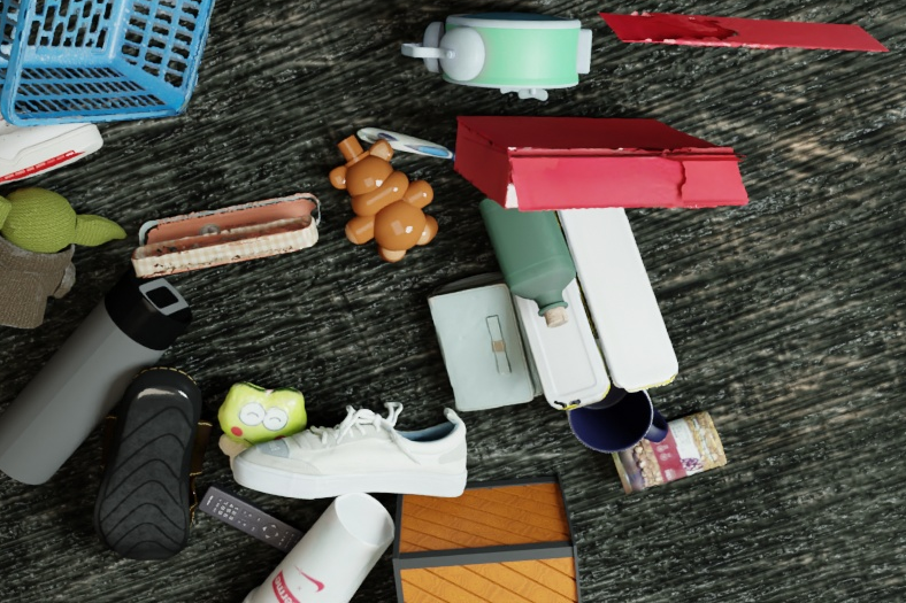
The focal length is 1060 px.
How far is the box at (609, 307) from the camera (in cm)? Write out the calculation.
Opposite edges: (567, 209), (629, 390)
Actual span ≈ 18.1 cm
Span in the image = √((629 - 567)² + (390 - 209)²) = 191 px
Distance = focal length × actual span / span in the image = 1060 × 18.1 / 191 = 100.5 cm
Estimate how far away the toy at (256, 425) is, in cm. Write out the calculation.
Opposite edges: (218, 421), (307, 421)
Actual span ≈ 9.2 cm
Span in the image = 307 - 218 = 89 px
Distance = focal length × actual span / span in the image = 1060 × 9.2 / 89 = 109.6 cm
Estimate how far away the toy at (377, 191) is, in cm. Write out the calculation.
Opposite edges: (383, 138), (383, 259)
Actual span ≈ 11.8 cm
Span in the image = 259 - 138 = 121 px
Distance = focal length × actual span / span in the image = 1060 × 11.8 / 121 = 103.4 cm
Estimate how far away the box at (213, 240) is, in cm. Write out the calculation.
Opposite edges: (133, 253), (319, 217)
Actual span ≈ 18.6 cm
Span in the image = √((319 - 133)² + (253 - 217)²) = 189 px
Distance = focal length × actual span / span in the image = 1060 × 18.6 / 189 = 104.3 cm
